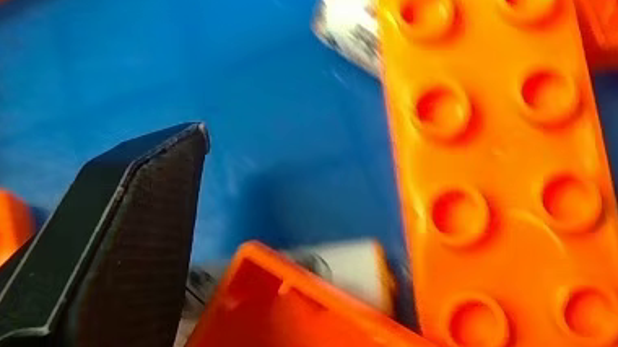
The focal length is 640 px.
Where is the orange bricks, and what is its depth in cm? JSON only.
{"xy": [508, 152], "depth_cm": 9.5}
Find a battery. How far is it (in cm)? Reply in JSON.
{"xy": [337, 15], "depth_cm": 11.7}
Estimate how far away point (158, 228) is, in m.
0.080
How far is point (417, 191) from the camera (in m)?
0.094
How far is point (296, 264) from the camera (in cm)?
9.0
